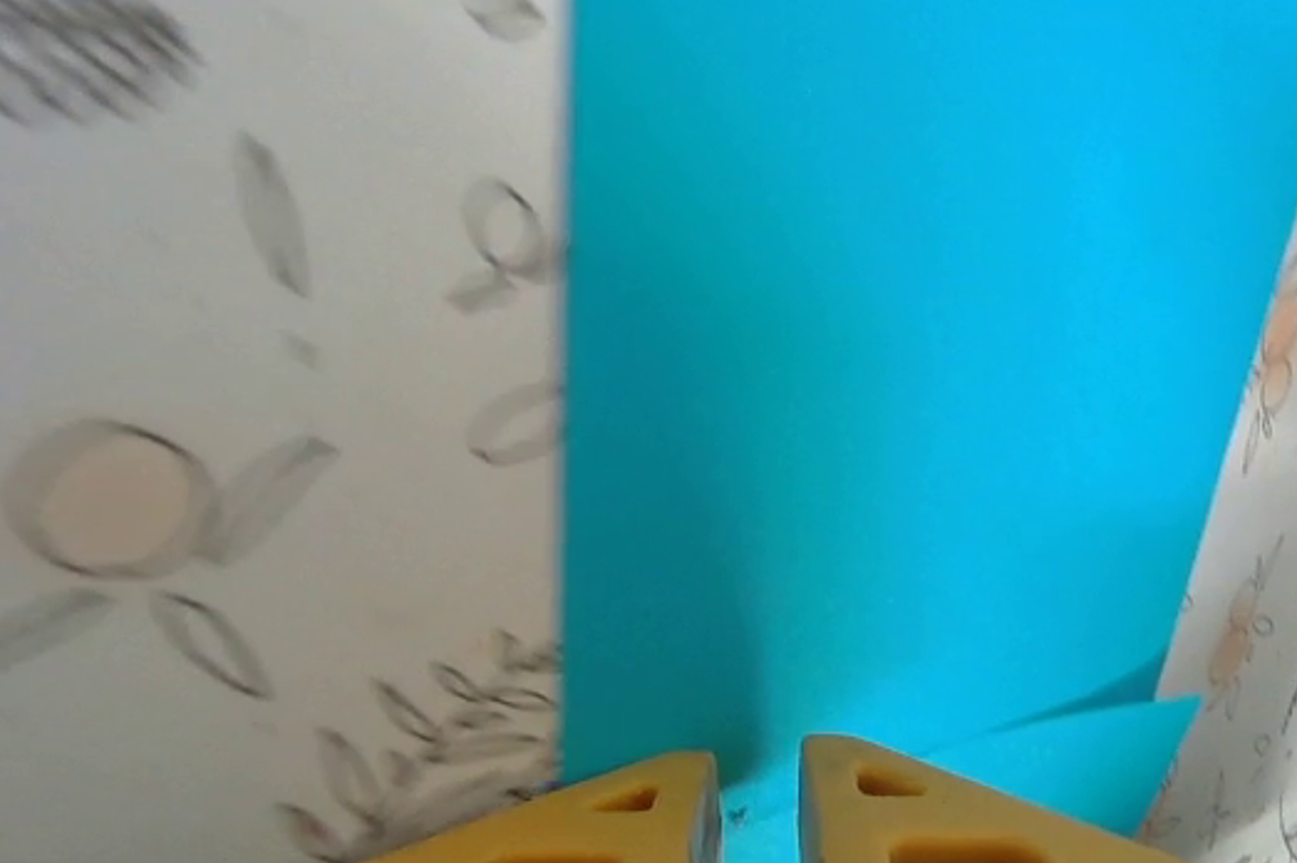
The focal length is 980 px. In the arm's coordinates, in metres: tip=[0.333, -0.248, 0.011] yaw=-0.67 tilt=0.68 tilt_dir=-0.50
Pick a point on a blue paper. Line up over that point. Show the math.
Blue paper: at (1082, 765)
Spot straight below the gripper: (734, 773)
Error right in the image ~ 0.064 m
Error up in the image ~ -0.032 m
Image right, in the arm's axes = (cos(yaw), sin(yaw)) = (cos(-0.67), sin(-0.67)) = (0.784, -0.621)
Image up, in the arm's axes = (-sin(yaw), cos(yaw)) = (0.621, 0.784)
Move = error right * image right + error up * image up = 0.064 * (0.784, -0.621) + (-0.032) * (0.621, 0.784) = (0.030, -0.065) m
New position = tip + move = (0.333, -0.248) + (0.030, -0.065) = (0.363, -0.313) m
Length of the move = sqrt(0.030**2 + (-0.065)**2) = 0.072 m
Lined up before the move (within 0.02 m)? 0.072 >= 0.02, so no
